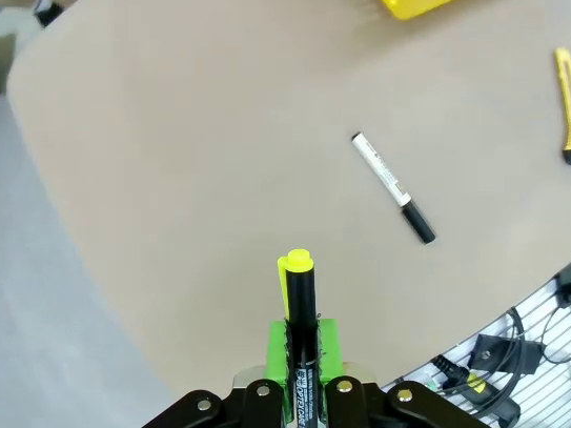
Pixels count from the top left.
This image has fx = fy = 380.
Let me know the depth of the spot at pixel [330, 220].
The distance between the lens and the spot at pixel [330, 220] is 0.395 meters.
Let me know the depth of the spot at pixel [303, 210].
The distance between the lens and the spot at pixel [303, 210] is 0.395 meters.
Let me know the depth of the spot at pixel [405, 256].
The distance between the lens and the spot at pixel [405, 256] is 0.395 meters.
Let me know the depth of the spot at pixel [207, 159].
The distance between the lens and the spot at pixel [207, 159] is 0.394 meters.
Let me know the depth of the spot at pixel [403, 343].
The distance between the lens and the spot at pixel [403, 343] is 0.406 meters.
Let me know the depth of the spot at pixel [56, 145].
The distance between the lens and the spot at pixel [56, 145] is 0.400 meters.
